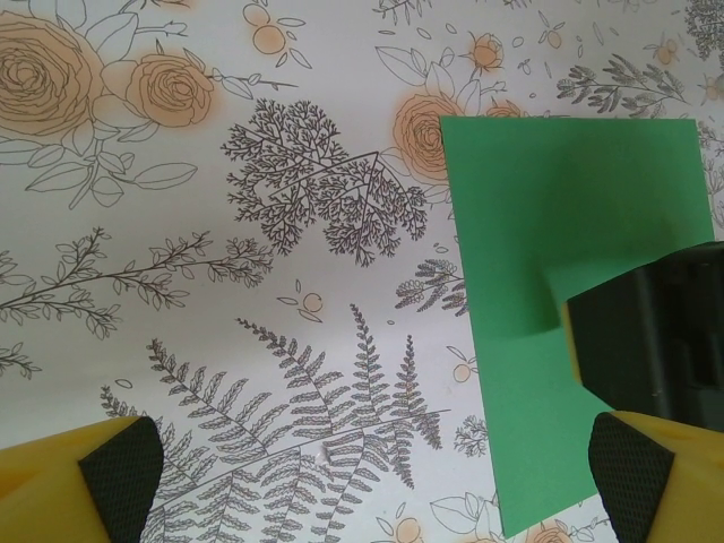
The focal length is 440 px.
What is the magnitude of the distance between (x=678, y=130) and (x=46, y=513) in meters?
0.332

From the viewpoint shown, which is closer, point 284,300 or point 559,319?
point 284,300

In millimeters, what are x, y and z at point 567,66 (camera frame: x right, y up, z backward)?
(107, 109, -231)

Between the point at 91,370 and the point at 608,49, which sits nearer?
the point at 91,370

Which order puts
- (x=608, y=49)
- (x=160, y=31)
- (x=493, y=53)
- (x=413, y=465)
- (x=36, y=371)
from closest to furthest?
(x=36, y=371) → (x=160, y=31) → (x=413, y=465) → (x=493, y=53) → (x=608, y=49)

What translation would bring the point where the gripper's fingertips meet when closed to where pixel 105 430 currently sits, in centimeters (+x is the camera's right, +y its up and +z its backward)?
(-5.0, 0.5, 1.2)

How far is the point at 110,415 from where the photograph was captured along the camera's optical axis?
0.139 m

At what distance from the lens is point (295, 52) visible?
0.173 metres

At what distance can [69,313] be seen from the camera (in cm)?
13.7

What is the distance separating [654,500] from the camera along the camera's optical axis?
0.240 feet

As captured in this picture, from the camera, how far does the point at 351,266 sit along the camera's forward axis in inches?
6.88

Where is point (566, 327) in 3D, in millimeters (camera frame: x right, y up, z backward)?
(82, -23, -180)

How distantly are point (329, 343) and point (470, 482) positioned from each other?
8.9 cm

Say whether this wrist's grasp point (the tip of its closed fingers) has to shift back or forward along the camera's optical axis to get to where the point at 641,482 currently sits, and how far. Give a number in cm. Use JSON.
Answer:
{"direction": "back", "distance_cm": 1.7}

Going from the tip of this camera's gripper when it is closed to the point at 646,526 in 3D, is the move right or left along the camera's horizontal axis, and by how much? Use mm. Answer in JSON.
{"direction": "right", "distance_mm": 47}

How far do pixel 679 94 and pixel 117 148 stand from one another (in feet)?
1.012

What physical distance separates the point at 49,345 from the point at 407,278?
0.417ft

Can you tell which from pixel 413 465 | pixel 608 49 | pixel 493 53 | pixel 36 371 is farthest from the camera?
pixel 608 49

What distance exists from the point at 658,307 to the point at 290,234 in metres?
0.129

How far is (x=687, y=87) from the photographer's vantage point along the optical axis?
0.271 metres

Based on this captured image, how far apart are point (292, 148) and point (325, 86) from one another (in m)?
0.031

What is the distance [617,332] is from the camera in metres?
0.156

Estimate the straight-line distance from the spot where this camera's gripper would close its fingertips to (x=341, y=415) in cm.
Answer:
7.9

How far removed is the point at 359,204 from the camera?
0.178 metres

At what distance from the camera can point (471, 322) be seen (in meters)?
0.195

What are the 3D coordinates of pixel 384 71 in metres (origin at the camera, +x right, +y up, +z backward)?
(0.008, 0.086, -0.187)
